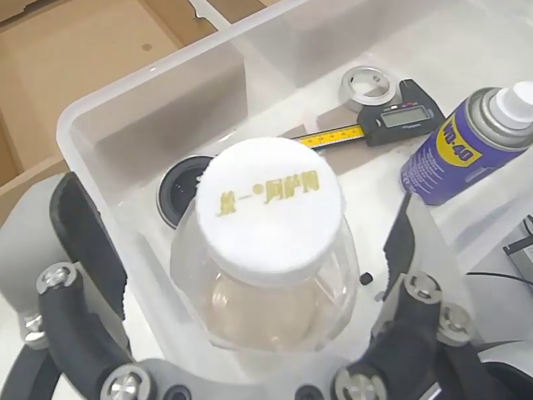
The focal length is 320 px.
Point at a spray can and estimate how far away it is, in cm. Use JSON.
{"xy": [494, 126], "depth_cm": 16.5}
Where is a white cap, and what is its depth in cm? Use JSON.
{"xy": [514, 106], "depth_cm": 15.7}
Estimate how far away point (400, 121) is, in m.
0.266
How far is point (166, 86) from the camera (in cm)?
20.6
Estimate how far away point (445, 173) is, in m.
0.206
